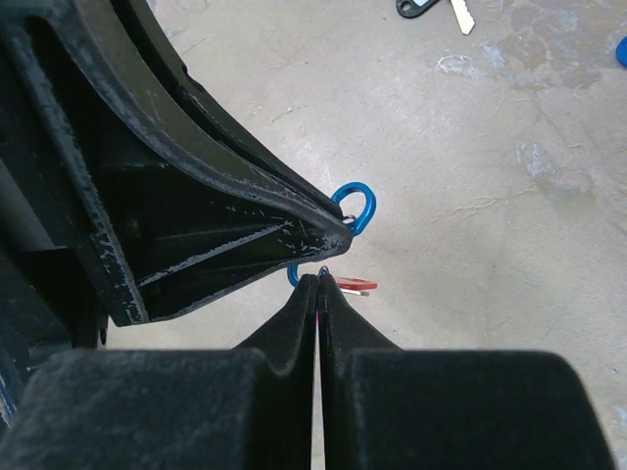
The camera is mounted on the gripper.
Input: The spot at <550, 46> is how far from the camera?
Output: 23.1 centimetres.
Input: i need the depth for the spot at <106, 55>
Output: 6.1 centimetres.
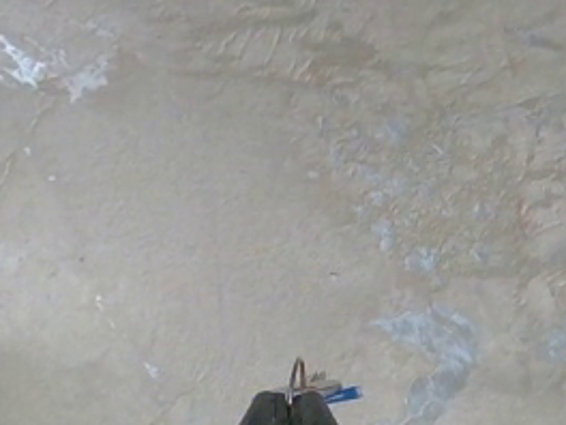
Input: The spot at <269, 11> is how far from the camera?
Output: 27.0 centimetres.
Input: i need the depth for the spot at <309, 303>
Output: 25.8 centimetres.
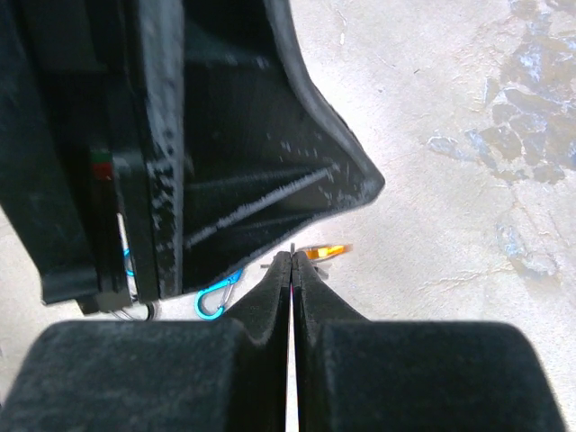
Input: The spot at <229, 79> is how far from the camera?
Output: 6.9 centimetres.
Input: i need the depth for the spot at <325, 35>
Output: 27.7 centimetres.
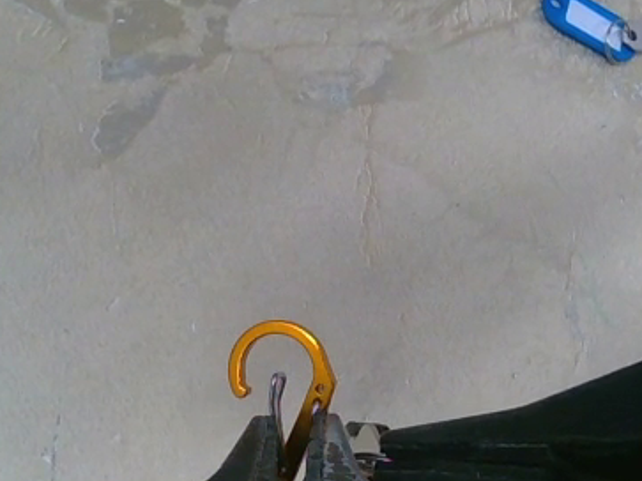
Input: The spot at <133, 214> is how far from the camera?
Output: 24.5 centimetres.
Input: i need the depth for the spot at <152, 460>
Output: 22.7 centimetres.
